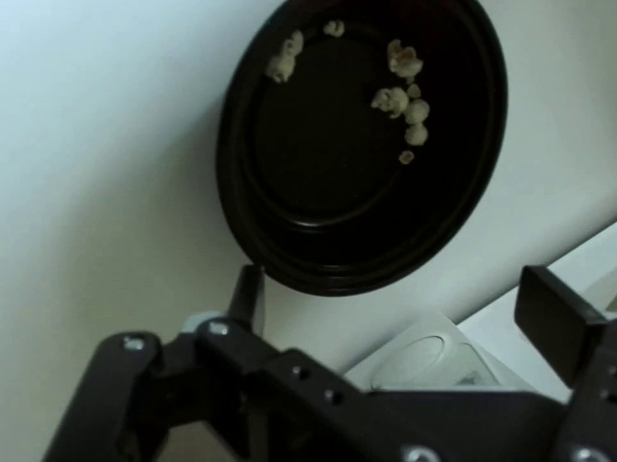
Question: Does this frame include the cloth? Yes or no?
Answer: no

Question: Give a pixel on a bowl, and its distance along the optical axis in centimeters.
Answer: column 324, row 147, 29.3 cm

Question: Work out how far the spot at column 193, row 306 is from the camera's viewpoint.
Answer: Depth: 31.3 cm.

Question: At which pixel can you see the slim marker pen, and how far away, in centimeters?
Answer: No slim marker pen in view, so I can't say.

